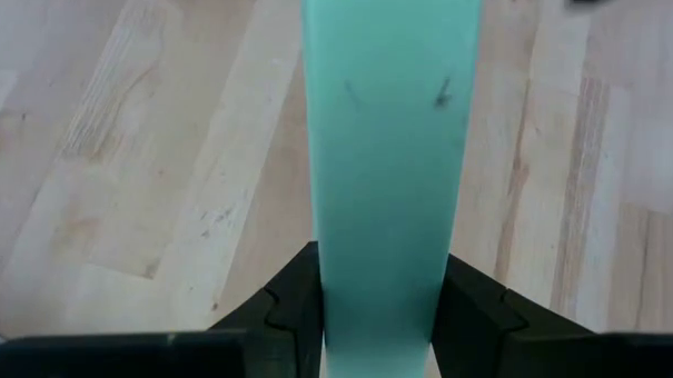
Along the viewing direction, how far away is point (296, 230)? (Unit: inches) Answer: 10.2
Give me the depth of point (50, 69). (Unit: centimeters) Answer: 26.2
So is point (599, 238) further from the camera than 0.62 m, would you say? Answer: nope
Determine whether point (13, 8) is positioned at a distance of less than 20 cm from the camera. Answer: nope
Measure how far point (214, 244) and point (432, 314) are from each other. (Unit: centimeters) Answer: 19.7
